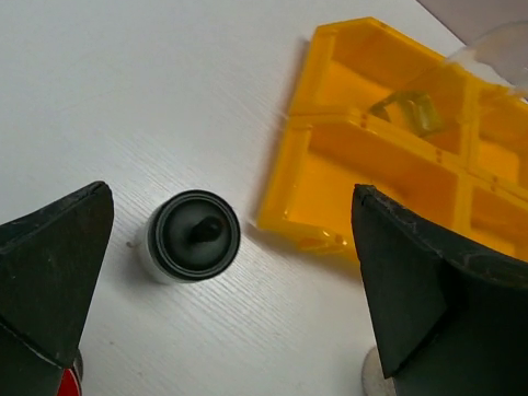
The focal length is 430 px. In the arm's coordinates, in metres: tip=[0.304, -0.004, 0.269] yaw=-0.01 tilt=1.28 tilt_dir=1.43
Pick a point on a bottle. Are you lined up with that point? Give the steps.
Bottle: at (518, 57)
Where the gripper would land if it went straight down: (150, 247)
Error right in the picture ≈ 0.269 m
Error up in the picture ≈ 0.154 m
Picture right, in the arm's axes = (cos(yaw), sin(yaw)) = (cos(-0.01), sin(-0.01)) = (1.000, -0.010)
Picture up, in the arm's axes = (-sin(yaw), cos(yaw)) = (0.010, 1.000)
Move = error right × picture right + error up × picture up = 0.269 × (1.000, -0.010) + 0.154 × (0.010, 1.000) = (0.271, 0.151) m
Target = tip + move = (0.304, -0.004) + (0.271, 0.151) = (0.575, 0.147) m
Length of the move = √(0.271² + 0.151²) = 0.310 m
Lined up (within 0.02 m)? 0.310 ≥ 0.02, so no
